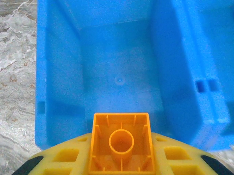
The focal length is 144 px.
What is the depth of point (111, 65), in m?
0.248
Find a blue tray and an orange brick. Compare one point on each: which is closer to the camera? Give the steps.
Blue tray: pixel (182, 72), depth ~ 14.1 cm
Orange brick: pixel (109, 124), depth ~ 9.4 cm
Comparison: 9.4 < 14.1
Answer: orange brick
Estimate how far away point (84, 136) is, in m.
0.084
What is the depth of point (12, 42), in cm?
27.6
